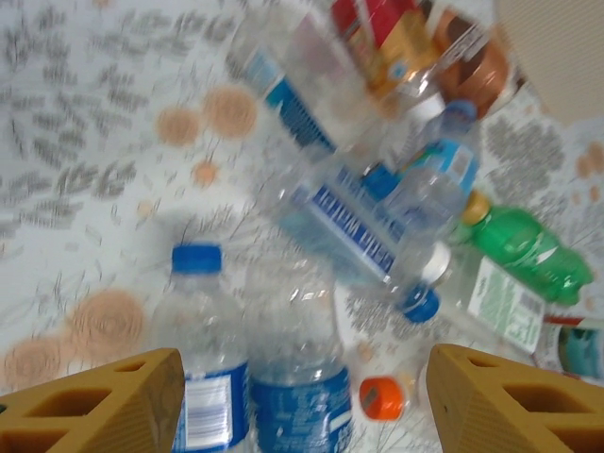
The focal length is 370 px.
From this vantage point, how far off is the spot at (84, 17), in cm?
24.7
From this vantage point, how far off is the orange cap at (382, 396), in cm?
25.7
From this vantage point, how far off is the spot at (190, 291), in cm?
22.2
From this vantage point, how far off is the spot at (340, 353), in cm?
23.9
